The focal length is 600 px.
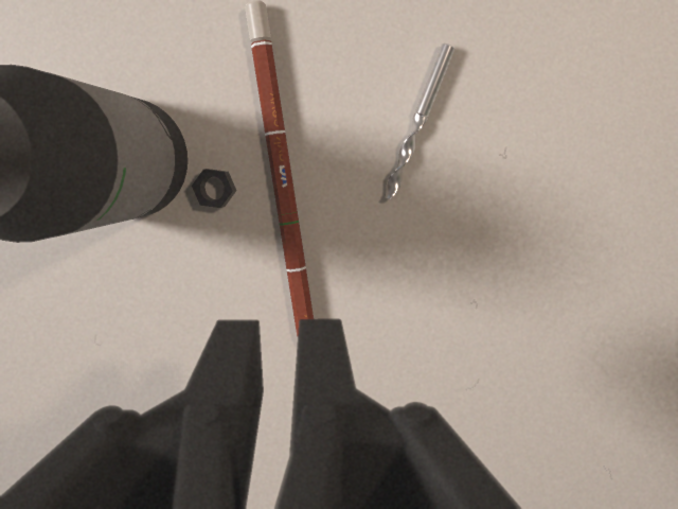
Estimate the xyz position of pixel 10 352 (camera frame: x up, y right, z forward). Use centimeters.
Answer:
(-3.8, -12.7, 23.1)

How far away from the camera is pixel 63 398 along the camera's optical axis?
0.763ft

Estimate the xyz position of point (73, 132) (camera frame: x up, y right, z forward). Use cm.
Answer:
(2.8, -6.2, 13.9)

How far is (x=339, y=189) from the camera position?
215 mm

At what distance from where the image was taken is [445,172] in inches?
8.36

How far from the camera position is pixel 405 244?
0.217 meters

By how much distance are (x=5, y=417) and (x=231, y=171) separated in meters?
0.132

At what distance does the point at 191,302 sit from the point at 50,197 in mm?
93

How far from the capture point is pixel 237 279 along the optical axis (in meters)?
0.222

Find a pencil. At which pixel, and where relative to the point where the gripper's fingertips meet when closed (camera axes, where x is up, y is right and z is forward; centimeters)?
(279, 159), offset (5.5, -0.8, 7.8)

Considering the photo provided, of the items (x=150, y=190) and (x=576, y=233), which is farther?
(x=576, y=233)

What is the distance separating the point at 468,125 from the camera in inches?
8.26

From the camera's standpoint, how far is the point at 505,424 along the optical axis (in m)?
0.225

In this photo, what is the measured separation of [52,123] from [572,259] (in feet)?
0.561

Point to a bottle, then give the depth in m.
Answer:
(81, 156), 0.141 m

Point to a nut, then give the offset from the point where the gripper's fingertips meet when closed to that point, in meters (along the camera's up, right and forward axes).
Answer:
[201,188], offset (0.046, -0.036, 0.083)

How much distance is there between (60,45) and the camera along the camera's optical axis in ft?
0.698

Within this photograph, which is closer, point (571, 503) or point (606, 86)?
point (606, 86)

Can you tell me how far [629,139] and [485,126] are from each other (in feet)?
0.163
